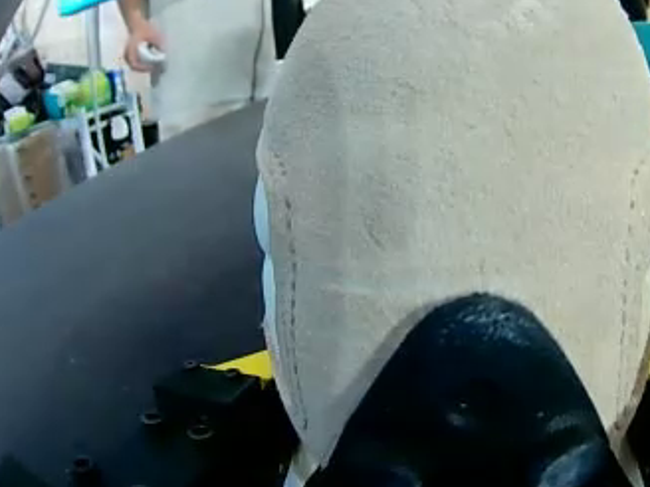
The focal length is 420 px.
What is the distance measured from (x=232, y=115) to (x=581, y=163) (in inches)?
27.45

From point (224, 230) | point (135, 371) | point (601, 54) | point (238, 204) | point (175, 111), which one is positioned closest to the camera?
point (601, 54)

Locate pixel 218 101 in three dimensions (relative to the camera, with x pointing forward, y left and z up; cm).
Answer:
(94.7, 27.1, 32.2)

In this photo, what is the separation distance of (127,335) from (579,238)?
18.9cm

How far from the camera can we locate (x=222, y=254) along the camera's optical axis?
0.790 ft

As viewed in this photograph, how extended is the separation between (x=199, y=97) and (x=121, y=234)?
724 millimetres

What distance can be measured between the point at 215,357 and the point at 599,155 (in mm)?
153

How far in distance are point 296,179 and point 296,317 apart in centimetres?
2.3

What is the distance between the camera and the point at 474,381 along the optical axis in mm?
53

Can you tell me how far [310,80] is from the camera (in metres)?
0.062

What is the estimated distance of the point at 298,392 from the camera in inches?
2.89

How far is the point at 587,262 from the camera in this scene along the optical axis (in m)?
0.054

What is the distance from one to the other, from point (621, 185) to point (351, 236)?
0.043 metres

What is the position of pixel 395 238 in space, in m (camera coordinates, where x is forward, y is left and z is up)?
(0.059, -0.010, 0.001)

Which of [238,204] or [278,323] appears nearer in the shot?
[278,323]

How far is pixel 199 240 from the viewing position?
261 mm

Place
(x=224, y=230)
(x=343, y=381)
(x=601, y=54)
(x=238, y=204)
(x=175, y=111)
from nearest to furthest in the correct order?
(x=601, y=54)
(x=343, y=381)
(x=224, y=230)
(x=238, y=204)
(x=175, y=111)

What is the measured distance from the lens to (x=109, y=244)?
27.3 cm

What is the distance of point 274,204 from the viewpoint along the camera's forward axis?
0.069 metres

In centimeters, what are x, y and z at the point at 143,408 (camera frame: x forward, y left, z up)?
(14.0, 7.3, -6.1)

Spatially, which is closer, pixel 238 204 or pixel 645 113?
pixel 645 113

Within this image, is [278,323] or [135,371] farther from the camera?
[135,371]

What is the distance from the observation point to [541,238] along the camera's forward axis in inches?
2.12
